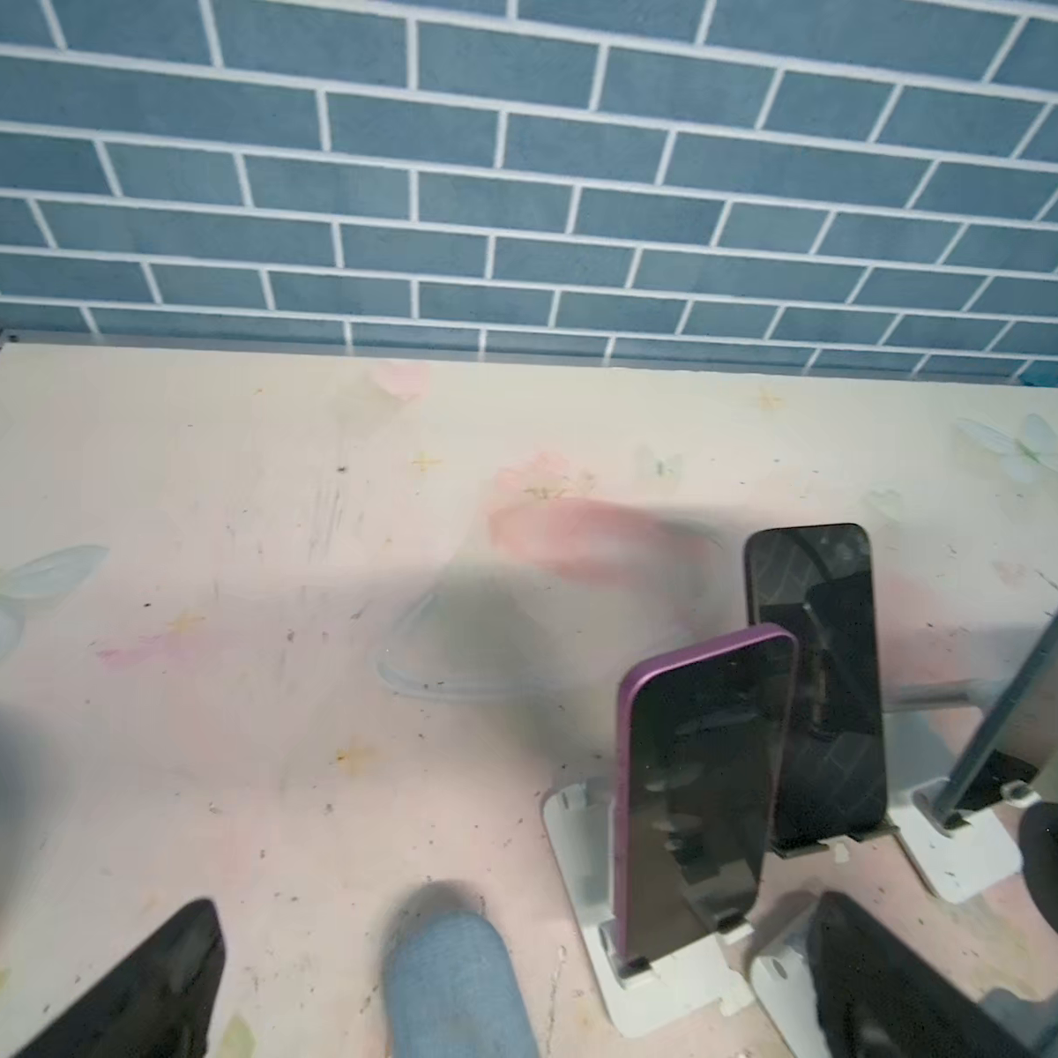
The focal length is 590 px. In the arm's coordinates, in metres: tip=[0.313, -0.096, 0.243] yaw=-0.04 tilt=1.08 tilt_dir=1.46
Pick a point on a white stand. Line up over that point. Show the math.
White stand: pixel (689, 979)
Where the gripper would land: (440, 989)
Offset right in the picture ≈ 0.127 m
Offset up in the picture ≈ 0.005 m
Picture right, in the arm's axes = (cos(yaw), sin(yaw)) = (cos(-0.04), sin(-0.04)) = (0.999, -0.040)
Picture up, in the arm's axes = (-sin(yaw), cos(yaw)) = (0.040, 0.999)
Move = offset right × picture right + offset up × picture up = 0.127 × (0.999, -0.040) + 0.005 × (0.040, 0.999) = (0.127, 0.000) m
New position = tip + move = (0.313, -0.096) + (0.127, 0.000) = (0.440, -0.096) m
Length of the move = √(0.127² + 0.000²) = 0.127 m
Lined up before moving (within 0.02 m)? 0.127 ≥ 0.02, so no
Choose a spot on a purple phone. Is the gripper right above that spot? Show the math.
Purple phone: pixel (706, 699)
Where the gripper would land: (440, 989)
Offset right in the picture ≈ 0.083 m
Offset up in the picture ≈ 0.074 m
Picture right, in the arm's axes = (cos(yaw), sin(yaw)) = (cos(-0.04), sin(-0.04)) = (0.999, -0.040)
Picture up, in the arm's axes = (-sin(yaw), cos(yaw)) = (0.040, 0.999)
Move = offset right × picture right + offset up × picture up = 0.083 × (0.999, -0.040) + 0.074 × (0.040, 0.999) = (0.086, 0.071) m
New position = tip + move = (0.313, -0.096) + (0.086, 0.071) = (0.399, -0.025) m
Length of the move = √(0.086² + 0.071²) = 0.112 m
Lined up (within 0.02 m)? 0.112 ≥ 0.02, so no
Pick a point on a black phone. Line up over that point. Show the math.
Black phone: pixel (812, 563)
Where the gripper would land: (440, 989)
Offset right in the picture ≈ 0.173 m
Offset up in the picture ≈ 0.163 m
Picture right, in the arm's axes = (cos(yaw), sin(yaw)) = (cos(-0.04), sin(-0.04)) = (0.999, -0.040)
Picture up, in the arm's axes = (-sin(yaw), cos(yaw)) = (0.040, 0.999)
Move = offset right × picture right + offset up × picture up = 0.173 × (0.999, -0.040) + 0.163 × (0.040, 0.999) = (0.179, 0.156) m
New position = tip + move = (0.313, -0.096) + (0.179, 0.156) = (0.492, 0.060) m
Length of the move = √(0.179² + 0.156²) = 0.237 m
Lined up before moving (within 0.02 m)? 0.237 ≥ 0.02, so no
